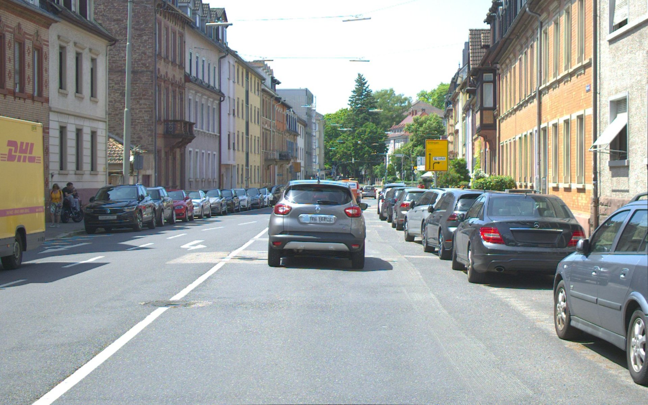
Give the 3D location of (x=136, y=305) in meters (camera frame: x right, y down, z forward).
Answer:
(-2.20, 1.27, 13.77)

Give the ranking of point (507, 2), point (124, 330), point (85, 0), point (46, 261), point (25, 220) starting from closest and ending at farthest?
1. point (124, 330)
2. point (25, 220)
3. point (46, 261)
4. point (85, 0)
5. point (507, 2)

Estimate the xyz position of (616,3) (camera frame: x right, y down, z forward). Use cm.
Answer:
(716, -470, 2807)

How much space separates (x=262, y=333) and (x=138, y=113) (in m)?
45.7

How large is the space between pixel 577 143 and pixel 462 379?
26262 mm

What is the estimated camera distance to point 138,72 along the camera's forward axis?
56249 millimetres

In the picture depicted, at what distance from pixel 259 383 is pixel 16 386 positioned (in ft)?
5.97

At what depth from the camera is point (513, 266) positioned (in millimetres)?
17180

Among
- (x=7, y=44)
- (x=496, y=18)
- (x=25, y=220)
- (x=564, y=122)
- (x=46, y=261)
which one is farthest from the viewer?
(x=496, y=18)

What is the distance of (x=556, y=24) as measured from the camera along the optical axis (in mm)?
38443

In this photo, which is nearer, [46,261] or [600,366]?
[600,366]

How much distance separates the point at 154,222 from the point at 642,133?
18440 mm

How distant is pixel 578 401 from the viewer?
8277mm

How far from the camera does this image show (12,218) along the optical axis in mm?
19639

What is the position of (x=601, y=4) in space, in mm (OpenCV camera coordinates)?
(7264, -4996, 30060)

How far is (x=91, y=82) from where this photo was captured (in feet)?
163

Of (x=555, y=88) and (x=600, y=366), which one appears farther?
(x=555, y=88)

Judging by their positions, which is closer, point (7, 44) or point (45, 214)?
point (45, 214)

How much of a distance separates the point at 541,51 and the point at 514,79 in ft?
43.0

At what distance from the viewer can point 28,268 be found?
20.2 meters

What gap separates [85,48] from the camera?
159 feet

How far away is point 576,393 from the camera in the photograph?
28.1 feet

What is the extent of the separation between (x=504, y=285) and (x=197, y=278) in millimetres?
4659
